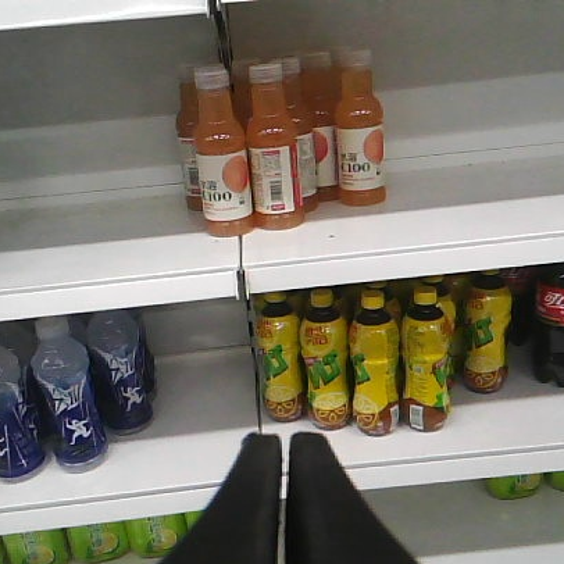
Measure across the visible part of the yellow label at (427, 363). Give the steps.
Real size ≈ 5.4 cm
Endpoints: (404, 363), (446, 363)
Apparent size = 446 − 404 = 42 px
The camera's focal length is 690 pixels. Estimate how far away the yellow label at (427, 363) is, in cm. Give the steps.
Distance from the camera = focal length × real size ÷ apparent size = 690 × 5.4 ÷ 42 = 88.7 cm
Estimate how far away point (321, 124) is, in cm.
92.9
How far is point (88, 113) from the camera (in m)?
1.023
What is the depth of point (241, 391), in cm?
109.7
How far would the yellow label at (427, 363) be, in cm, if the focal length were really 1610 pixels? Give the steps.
Distance from the camera = focal length × real size ÷ apparent size = 1610 × 5.4 ÷ 42 = 207.0 cm
